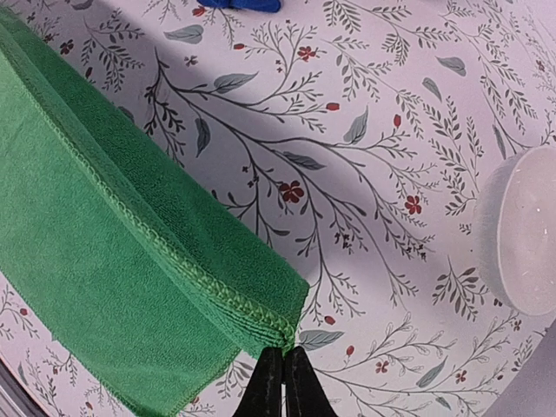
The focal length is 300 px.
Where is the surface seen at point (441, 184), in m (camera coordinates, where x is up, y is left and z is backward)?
(0.017, -0.124, -0.203)

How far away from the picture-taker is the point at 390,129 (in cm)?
20.3

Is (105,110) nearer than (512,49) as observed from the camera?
Yes

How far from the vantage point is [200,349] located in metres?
0.188

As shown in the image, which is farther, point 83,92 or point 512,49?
point 512,49

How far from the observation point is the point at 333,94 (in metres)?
0.202

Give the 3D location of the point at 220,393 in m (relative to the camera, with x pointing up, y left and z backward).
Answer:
(-0.142, 0.045, -0.192)

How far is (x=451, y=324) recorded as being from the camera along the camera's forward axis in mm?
200

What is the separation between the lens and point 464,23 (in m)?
0.209

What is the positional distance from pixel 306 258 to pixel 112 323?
152mm

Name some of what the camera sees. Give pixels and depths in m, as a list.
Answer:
- white bowl [521,235]: 0.144 m

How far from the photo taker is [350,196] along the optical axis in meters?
0.200

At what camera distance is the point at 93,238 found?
186 mm

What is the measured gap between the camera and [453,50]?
0.208m

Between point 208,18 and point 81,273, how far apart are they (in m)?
0.221

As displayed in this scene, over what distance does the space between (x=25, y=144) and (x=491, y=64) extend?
42.6cm

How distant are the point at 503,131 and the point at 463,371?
0.712 ft
